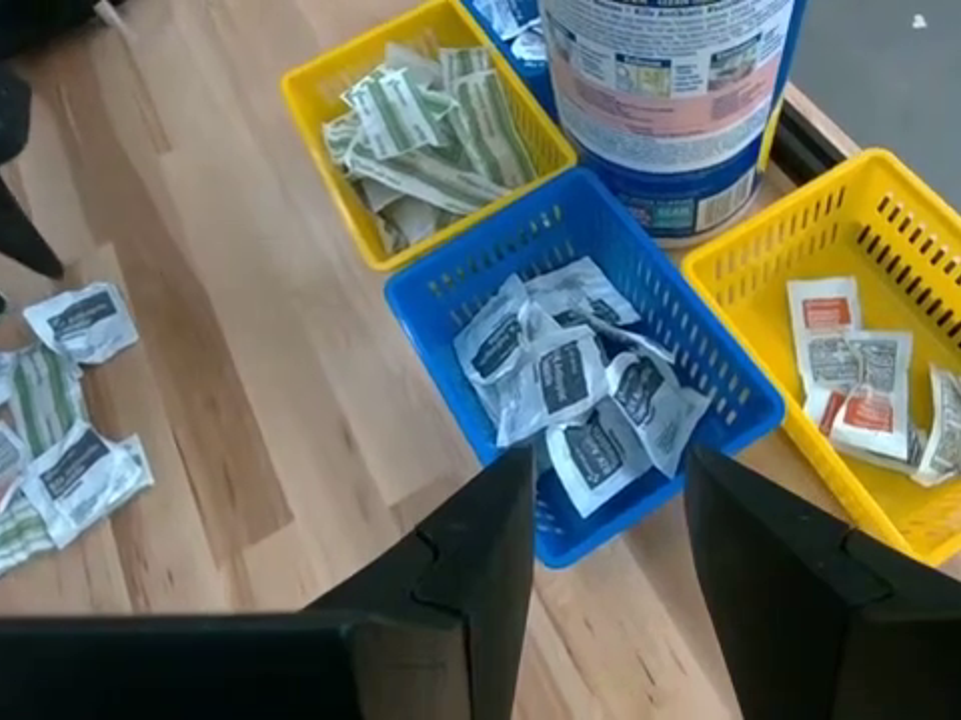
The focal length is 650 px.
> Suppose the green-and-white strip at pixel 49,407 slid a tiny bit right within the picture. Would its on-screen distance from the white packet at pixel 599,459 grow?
no
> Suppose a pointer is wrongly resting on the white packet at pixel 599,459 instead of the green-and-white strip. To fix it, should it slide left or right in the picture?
left
